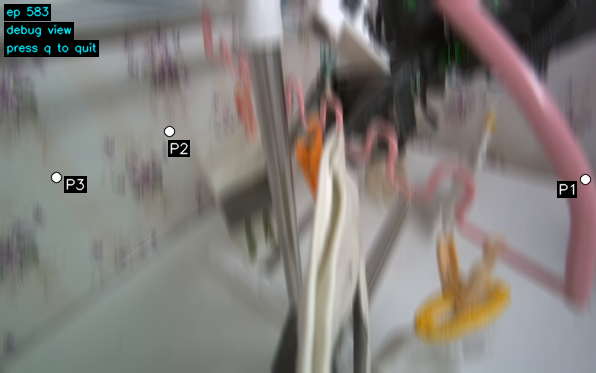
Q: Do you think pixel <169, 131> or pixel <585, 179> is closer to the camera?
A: Pixel <585, 179>
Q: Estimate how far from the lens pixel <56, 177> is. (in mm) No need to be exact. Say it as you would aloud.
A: Three hundred ninety-one millimetres
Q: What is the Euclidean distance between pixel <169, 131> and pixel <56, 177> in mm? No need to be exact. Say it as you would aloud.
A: One hundred ninety millimetres
